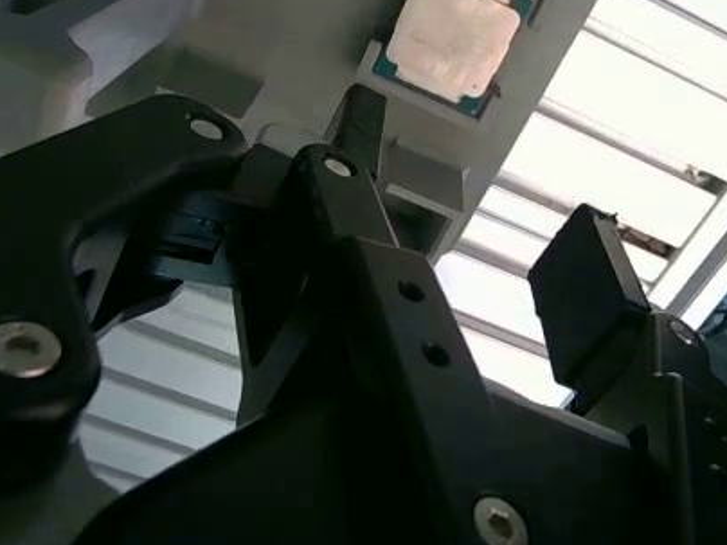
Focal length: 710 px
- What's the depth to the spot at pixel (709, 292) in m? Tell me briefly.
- Close to 0.342 m.
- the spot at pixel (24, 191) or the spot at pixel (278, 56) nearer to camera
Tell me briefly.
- the spot at pixel (24, 191)
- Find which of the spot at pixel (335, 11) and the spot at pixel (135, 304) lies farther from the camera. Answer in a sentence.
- I'd go with the spot at pixel (335, 11).
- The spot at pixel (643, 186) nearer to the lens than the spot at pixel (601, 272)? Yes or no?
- no
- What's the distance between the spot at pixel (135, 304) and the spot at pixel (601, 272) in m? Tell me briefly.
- About 0.082 m, straight-line.
